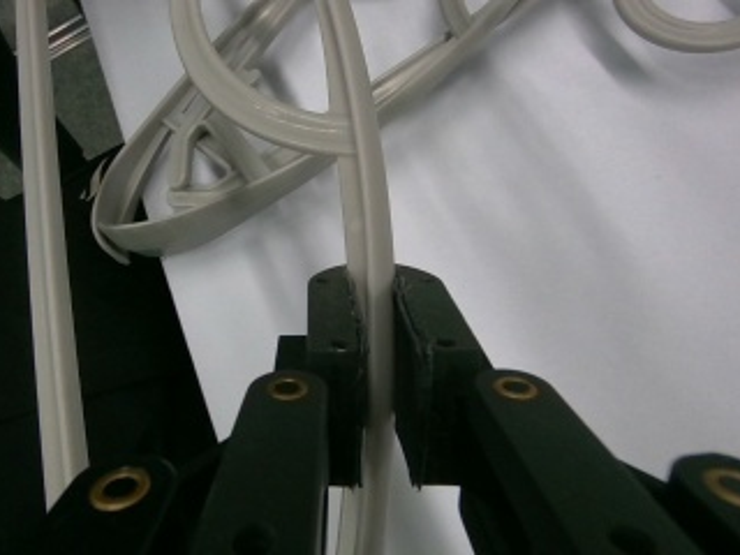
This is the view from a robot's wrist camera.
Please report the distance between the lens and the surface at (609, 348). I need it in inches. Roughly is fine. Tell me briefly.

Roughly 7 inches from the viewpoint.

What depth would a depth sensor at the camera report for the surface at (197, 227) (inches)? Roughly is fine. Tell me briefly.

Looks like 8 inches.

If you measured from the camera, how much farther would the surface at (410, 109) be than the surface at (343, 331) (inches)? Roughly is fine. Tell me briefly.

Something like 6 inches.

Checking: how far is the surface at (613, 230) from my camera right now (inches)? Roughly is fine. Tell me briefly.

Estimated at 8 inches.

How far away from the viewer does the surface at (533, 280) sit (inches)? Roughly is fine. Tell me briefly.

Approximately 8 inches.

